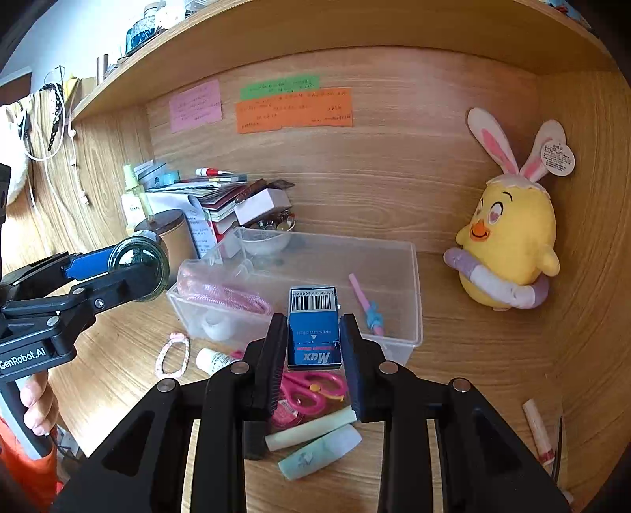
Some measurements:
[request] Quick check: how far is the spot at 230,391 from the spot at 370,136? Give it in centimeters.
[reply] 37.4 centimeters
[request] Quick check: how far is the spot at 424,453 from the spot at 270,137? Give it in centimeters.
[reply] 44.2 centimeters
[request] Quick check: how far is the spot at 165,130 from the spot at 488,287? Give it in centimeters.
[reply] 65.4 centimeters
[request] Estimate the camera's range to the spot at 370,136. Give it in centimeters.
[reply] 33.3 centimeters
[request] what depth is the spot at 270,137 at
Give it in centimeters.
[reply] 38.3 centimeters
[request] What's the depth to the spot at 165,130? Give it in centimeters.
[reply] 42.3 centimeters
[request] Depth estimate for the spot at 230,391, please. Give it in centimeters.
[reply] 6.6 centimeters
